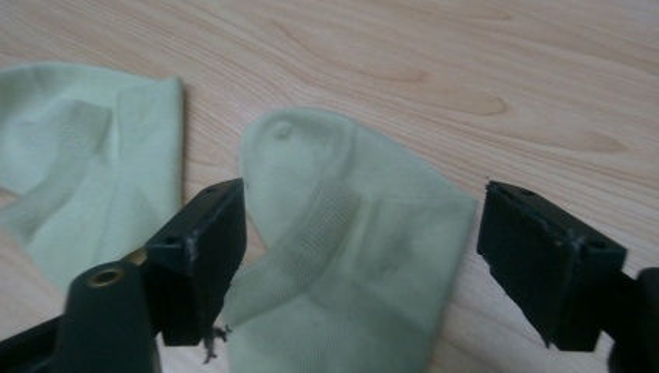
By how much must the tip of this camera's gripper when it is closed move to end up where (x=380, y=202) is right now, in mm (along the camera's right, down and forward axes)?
(13, 1, 32)

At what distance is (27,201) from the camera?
159mm

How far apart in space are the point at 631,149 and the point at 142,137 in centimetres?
22.3

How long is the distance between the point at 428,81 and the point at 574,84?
71 mm

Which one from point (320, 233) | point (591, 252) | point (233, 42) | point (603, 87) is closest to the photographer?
point (591, 252)

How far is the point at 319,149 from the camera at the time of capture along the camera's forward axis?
0.159 meters

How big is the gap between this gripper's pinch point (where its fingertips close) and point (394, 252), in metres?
0.035

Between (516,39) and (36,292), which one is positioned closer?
(36,292)

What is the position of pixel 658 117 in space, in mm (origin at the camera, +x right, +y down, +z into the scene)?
(150, -31, 154)

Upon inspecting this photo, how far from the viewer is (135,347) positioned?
0.049 m

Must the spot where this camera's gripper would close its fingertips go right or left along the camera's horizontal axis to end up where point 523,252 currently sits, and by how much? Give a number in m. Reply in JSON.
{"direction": "right", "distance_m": 0.037}

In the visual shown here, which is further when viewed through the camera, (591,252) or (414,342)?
(414,342)

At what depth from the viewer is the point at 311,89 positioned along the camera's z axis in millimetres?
176

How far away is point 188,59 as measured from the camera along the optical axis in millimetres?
193

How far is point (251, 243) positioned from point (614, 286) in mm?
117

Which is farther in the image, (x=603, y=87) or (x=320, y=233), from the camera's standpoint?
(x=603, y=87)

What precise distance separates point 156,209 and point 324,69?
10.9 cm

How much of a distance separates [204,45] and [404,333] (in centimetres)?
18.4

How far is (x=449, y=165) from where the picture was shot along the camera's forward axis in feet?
0.495

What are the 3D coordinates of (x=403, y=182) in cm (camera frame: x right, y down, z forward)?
(3.2, -0.2, 14.8)

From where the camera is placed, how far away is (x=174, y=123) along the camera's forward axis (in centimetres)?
16.5

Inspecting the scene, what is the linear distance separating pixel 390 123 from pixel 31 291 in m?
0.172

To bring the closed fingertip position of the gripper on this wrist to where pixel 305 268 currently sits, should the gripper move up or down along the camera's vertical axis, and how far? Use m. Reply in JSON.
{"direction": "down", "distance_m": 0.026}

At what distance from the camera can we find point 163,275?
2.69 inches

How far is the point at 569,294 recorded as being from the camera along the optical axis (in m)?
0.066

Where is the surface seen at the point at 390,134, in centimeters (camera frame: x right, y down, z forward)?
(2.9, -2.4, 16.0)

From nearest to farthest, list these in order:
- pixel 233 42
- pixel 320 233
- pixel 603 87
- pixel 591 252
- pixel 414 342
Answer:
pixel 591 252 → pixel 414 342 → pixel 320 233 → pixel 603 87 → pixel 233 42
